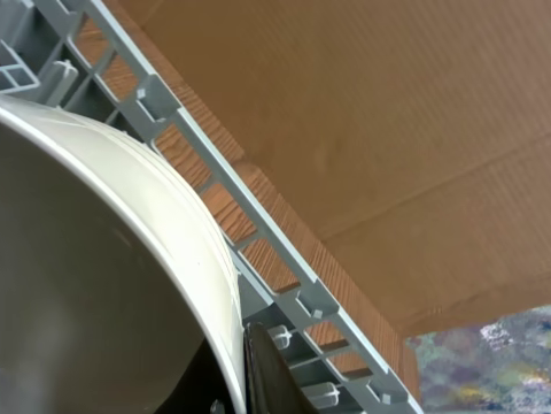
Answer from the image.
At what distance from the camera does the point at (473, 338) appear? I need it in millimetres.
568 mm

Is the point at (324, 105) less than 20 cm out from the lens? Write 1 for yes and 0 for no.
0

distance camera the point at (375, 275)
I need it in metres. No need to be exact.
0.55 m

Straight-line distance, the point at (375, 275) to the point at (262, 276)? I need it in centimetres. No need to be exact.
30 cm

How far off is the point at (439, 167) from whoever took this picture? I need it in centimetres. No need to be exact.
46 cm

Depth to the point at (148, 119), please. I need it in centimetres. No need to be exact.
26 cm

